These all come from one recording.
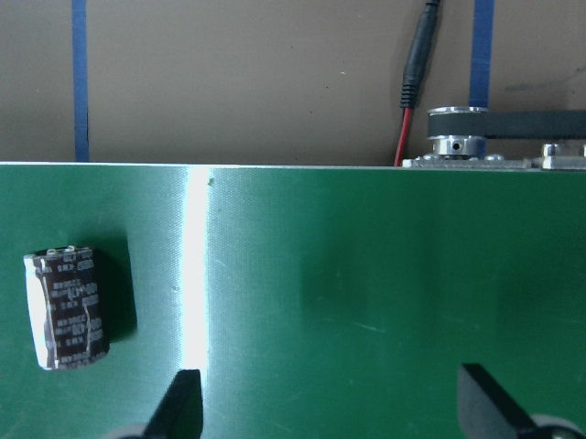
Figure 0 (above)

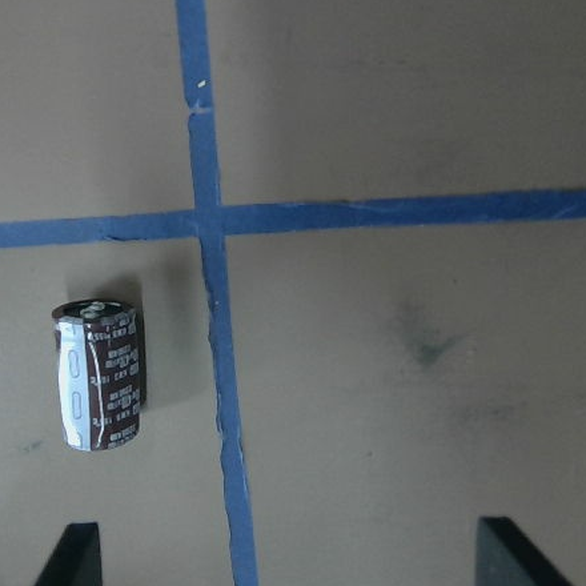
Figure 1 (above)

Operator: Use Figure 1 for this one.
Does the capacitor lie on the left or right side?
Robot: Left
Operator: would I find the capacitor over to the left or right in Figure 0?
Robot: Left
